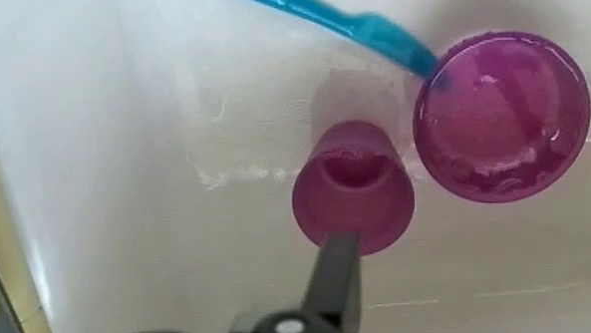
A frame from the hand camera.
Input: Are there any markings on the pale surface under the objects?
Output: Yes, it has some whitish streaks and smudges on it.
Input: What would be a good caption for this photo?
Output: A robot's view of purple containers and a blue utensil on a pale surface.
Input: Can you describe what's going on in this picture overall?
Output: A camera looks down on a pale surface holding a purple cup and a round purple container. A blue utensil reaches in from the top toward the round container. A dark gripper part pokes in from the bottom edge.
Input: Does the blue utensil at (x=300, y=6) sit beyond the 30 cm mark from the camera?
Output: Yes.
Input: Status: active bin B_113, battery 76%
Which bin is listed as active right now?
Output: The active bin is B_113.
